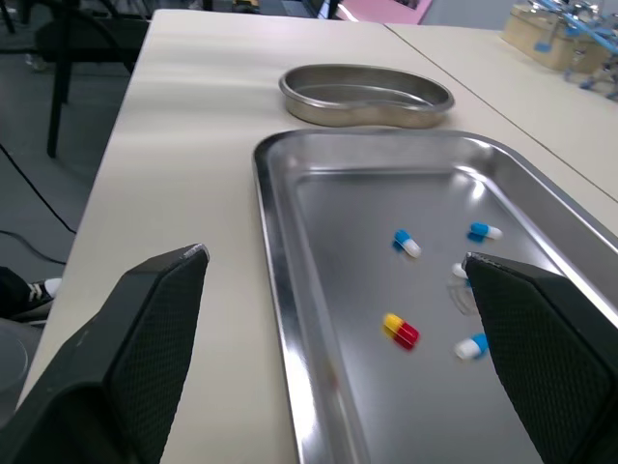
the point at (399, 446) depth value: 147 millimeters
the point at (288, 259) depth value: 184 millimeters
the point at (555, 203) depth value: 258 millimeters
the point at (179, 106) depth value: 348 millimeters
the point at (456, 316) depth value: 198 millimeters
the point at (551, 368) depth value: 68 millimeters
